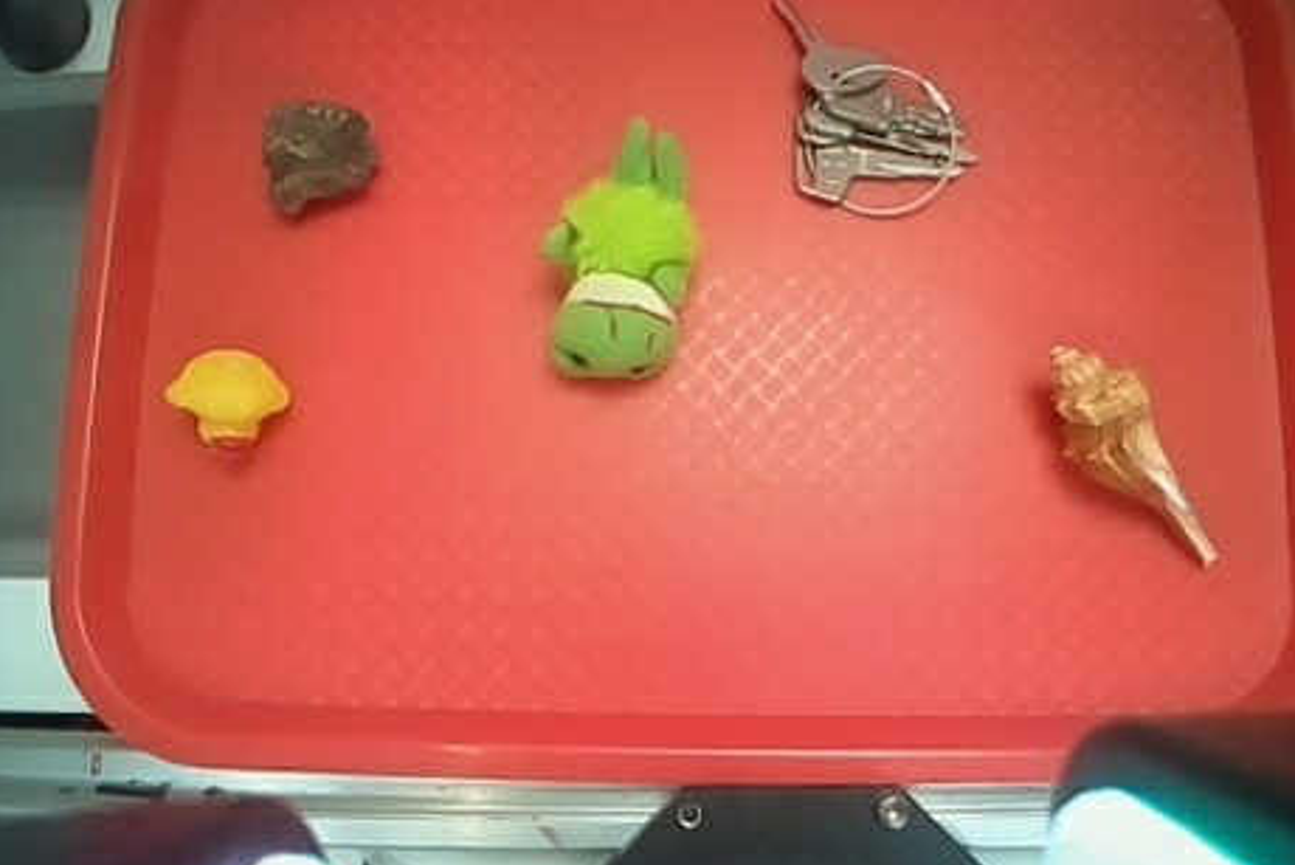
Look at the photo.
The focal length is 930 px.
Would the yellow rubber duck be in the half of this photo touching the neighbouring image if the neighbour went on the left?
yes
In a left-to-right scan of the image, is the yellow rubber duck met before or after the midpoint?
before
